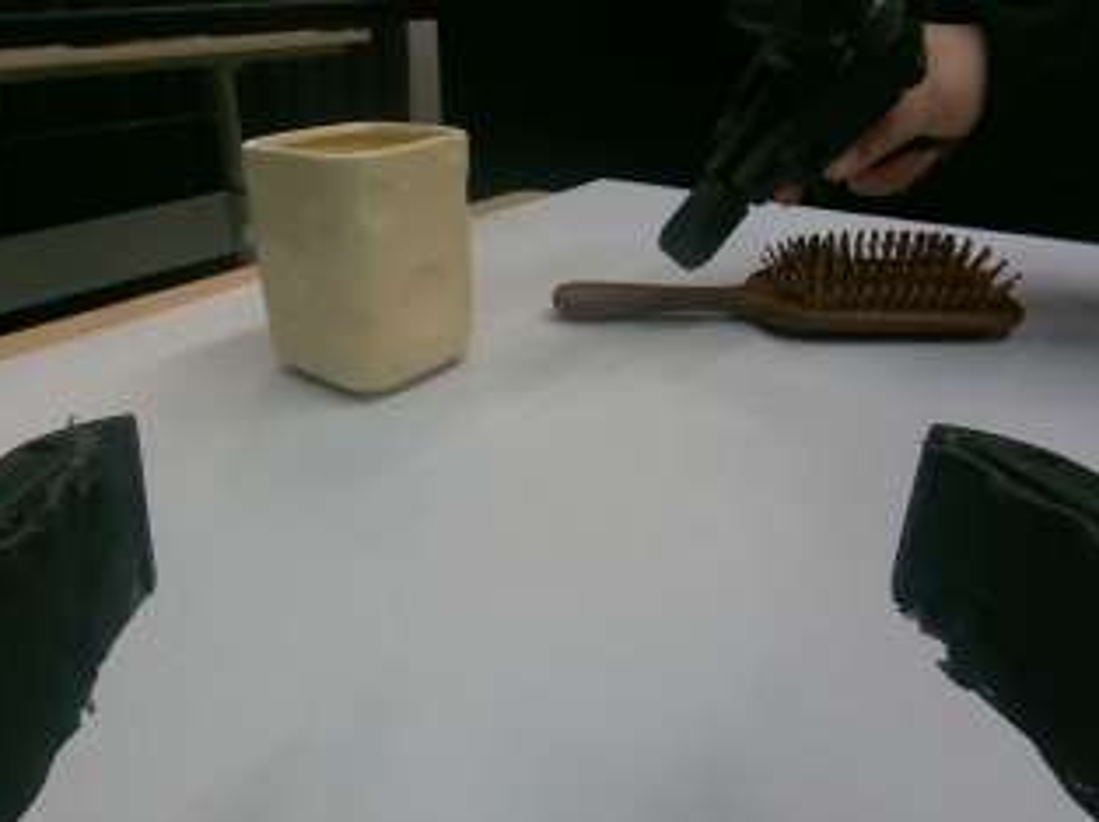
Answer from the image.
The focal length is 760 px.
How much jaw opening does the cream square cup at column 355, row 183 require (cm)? Approx. 9.9 centimetres
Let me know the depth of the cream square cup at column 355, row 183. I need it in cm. Approx. 30.2 centimetres
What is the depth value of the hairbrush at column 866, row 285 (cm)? Approx. 39.5 centimetres
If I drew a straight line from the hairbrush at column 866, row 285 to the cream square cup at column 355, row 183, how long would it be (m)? Approx. 0.272 metres
